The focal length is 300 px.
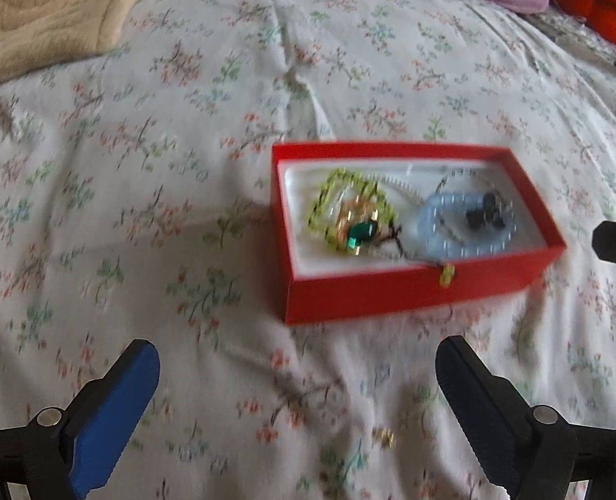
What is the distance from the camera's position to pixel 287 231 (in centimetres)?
17.3

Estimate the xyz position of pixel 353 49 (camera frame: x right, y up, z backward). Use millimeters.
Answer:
(52, 222, -348)

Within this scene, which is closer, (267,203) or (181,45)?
(267,203)

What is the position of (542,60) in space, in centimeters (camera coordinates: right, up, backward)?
(35.0, 27.5, -38.5)

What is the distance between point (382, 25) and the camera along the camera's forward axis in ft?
1.178

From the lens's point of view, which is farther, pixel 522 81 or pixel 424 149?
pixel 522 81

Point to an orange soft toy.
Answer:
(604, 2)

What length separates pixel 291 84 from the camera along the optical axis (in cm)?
32.5

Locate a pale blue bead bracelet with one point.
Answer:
(459,244)

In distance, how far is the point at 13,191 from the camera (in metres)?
0.256

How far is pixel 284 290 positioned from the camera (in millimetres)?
190

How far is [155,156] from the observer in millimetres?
261

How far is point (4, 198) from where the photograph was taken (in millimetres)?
251

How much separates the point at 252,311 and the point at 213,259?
0.043 metres

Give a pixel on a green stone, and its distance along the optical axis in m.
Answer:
(360,234), 0.180 m

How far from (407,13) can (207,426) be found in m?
0.492

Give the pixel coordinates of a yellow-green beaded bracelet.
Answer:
(338,195)

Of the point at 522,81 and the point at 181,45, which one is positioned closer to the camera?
the point at 181,45

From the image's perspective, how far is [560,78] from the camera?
1.245 feet

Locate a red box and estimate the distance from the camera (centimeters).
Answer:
[401, 292], 18.7 centimeters

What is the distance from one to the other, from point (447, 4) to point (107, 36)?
1.579 ft

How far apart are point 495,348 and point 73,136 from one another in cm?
41.2
